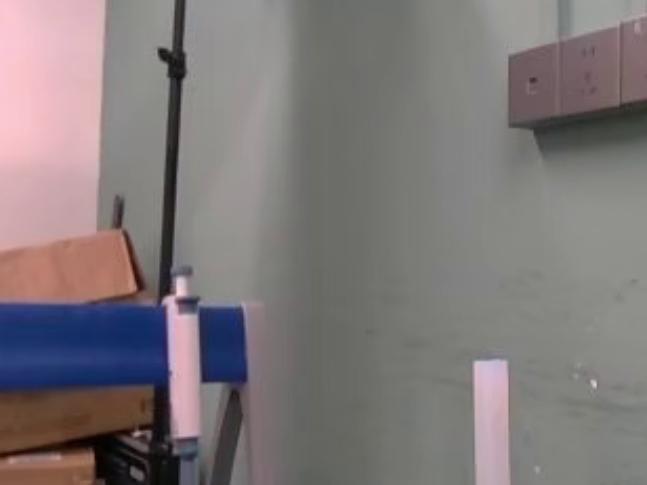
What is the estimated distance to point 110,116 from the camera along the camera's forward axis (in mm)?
2792

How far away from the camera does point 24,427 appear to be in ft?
6.248

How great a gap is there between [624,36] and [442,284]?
0.440m

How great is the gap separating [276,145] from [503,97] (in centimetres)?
67.4

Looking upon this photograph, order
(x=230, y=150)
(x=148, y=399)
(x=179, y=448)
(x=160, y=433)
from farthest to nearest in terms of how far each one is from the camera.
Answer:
(x=148, y=399), (x=230, y=150), (x=160, y=433), (x=179, y=448)

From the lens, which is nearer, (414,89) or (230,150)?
(414,89)

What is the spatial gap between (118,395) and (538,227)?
129.4 cm

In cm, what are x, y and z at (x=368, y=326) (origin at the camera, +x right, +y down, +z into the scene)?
(7.3, 13.1, 129.5)

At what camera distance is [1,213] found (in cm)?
274.9

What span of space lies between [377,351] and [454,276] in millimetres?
228

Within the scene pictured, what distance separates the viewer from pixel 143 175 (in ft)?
8.081

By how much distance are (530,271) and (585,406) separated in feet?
0.573

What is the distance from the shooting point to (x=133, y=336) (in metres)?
0.728

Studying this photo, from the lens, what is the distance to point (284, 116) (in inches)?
62.73

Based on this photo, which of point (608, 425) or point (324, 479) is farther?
point (324, 479)

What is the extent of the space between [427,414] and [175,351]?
52.7 centimetres

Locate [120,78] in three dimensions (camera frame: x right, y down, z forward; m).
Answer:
(-0.628, -0.517, 2.716)

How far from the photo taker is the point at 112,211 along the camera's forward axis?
2715mm

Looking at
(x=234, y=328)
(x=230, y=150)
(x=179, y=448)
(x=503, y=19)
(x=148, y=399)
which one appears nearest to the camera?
(x=179, y=448)

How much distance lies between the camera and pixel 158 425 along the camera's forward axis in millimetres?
1406

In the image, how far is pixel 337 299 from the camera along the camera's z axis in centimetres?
138.8

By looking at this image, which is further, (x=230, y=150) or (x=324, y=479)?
(x=230, y=150)

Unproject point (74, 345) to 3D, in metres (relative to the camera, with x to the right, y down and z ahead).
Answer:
(-0.198, 0.083, 0.702)
